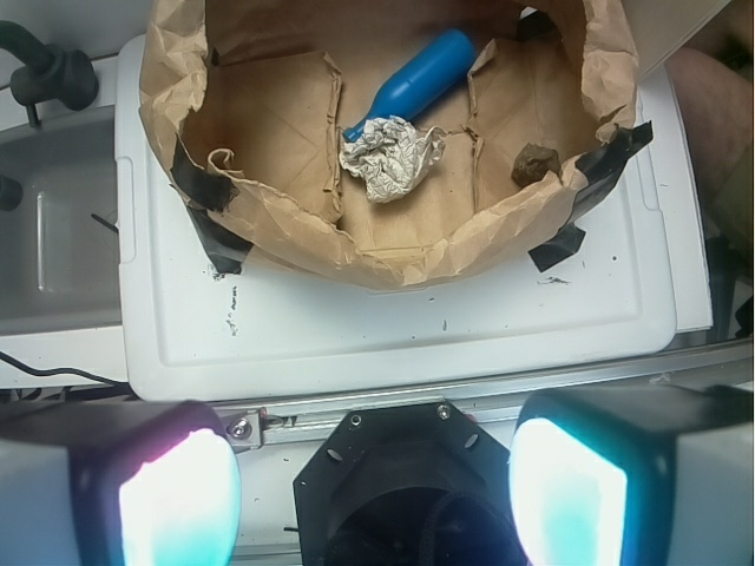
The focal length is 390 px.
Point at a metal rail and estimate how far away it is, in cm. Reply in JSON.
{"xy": [497, 394], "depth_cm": 28.1}
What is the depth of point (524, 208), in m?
0.165
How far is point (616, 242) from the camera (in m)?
0.286
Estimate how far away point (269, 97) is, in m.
0.297
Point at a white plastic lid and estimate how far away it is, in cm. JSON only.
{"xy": [389, 318], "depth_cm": 28.6}
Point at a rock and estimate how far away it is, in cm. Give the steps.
Position in the image: (536, 164)
Edge pixels: (512, 170), (557, 154)
Size in pixels = √((557 − 512)² + (170 − 154)²) = 48 px
Actual size ≈ 3.2 cm
Distance from the camera = focal length × actual size ÷ size in pixels = 390 × 3.2 ÷ 48 = 26.0 cm
